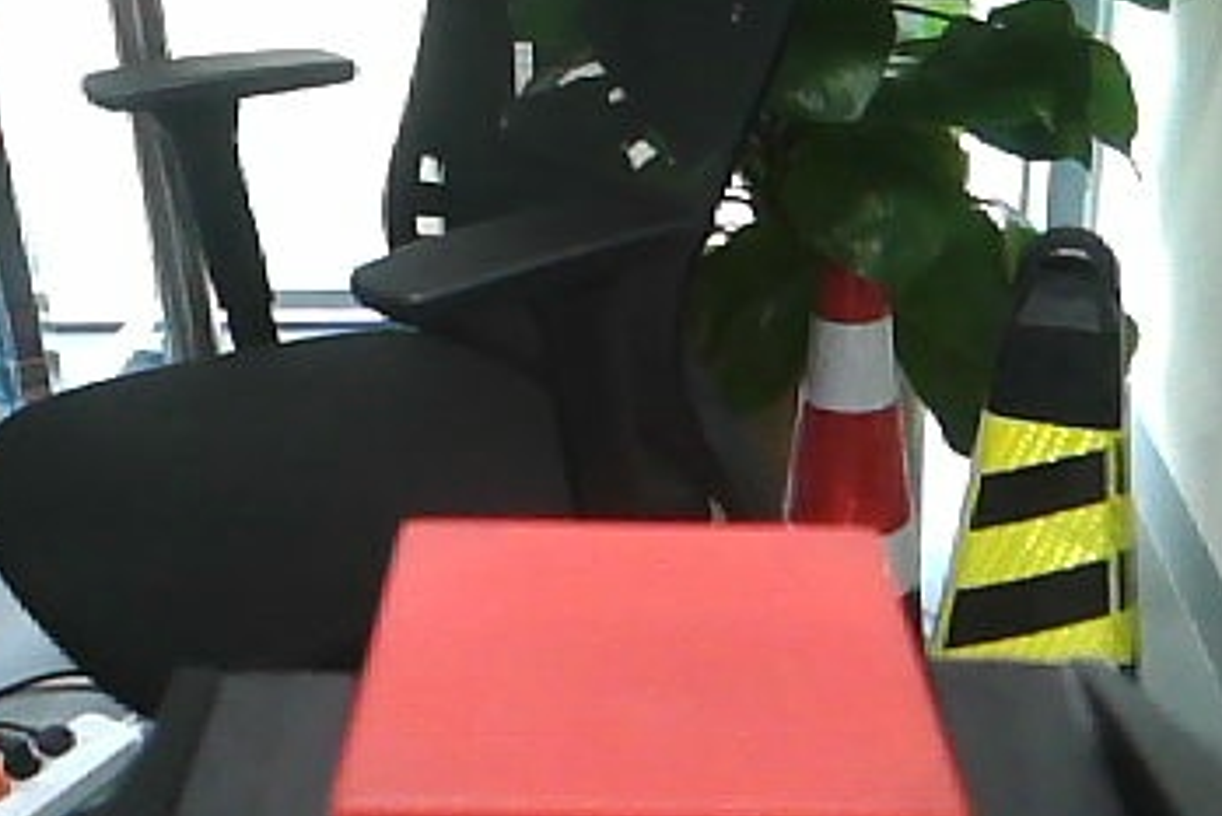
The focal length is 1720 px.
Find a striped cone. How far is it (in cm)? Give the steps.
Pixel: (849, 446)
Edges: (793, 459), (904, 446)
Apparent span = √((904 - 793)² + (459 - 446)²) = 112 px
True span ≈ 10.4 cm
Distance = focal length × true span / apparent span = 1720 × 10.4 / 112 = 159.7 cm
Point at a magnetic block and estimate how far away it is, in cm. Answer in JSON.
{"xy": [656, 814], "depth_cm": 8.0}
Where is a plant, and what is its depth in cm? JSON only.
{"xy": [936, 50], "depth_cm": 153.6}
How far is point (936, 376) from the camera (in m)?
1.60
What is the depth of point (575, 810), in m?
0.08
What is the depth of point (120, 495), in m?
1.27
